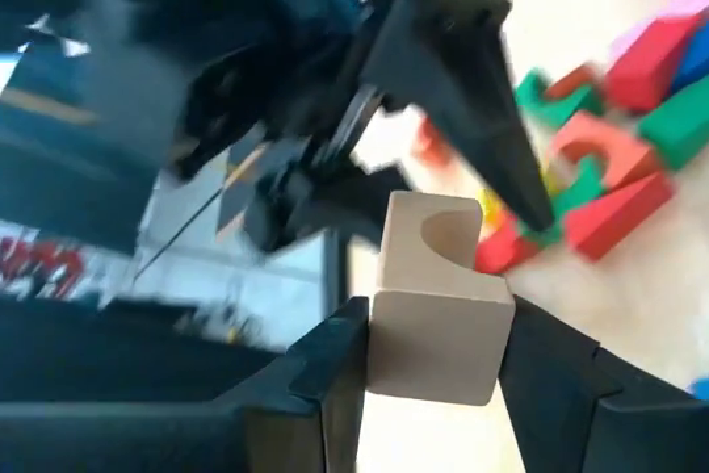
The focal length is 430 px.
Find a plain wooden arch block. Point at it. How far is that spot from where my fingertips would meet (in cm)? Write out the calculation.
Where the fingertips would meet: pixel (434, 315), depth: about 11.0 cm
Plain wooden arch block: pixel (441, 310), depth: about 8.8 cm
Ahead = object depth - fingertip depth = 8.8 - 11.0 = -2.2 cm
Right of the fingertips: about 0.0 cm
Down from the fingertips: about -0.5 cm
Straight-line distance = sqrt(ahead^2 + right^2 + down^2) = sqrt((-2.2)^2 + 0.0^2 + (-0.5)^2) = 2.3 cm
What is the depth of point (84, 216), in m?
3.468
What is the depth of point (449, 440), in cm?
30.7
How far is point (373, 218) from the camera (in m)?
0.177
